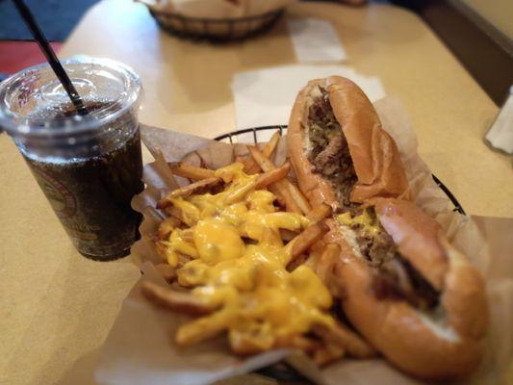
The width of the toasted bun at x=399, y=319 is 7.9 centimetres.
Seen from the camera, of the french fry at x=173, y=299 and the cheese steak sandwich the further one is the cheese steak sandwich.
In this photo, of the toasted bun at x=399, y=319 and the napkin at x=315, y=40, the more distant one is the napkin.
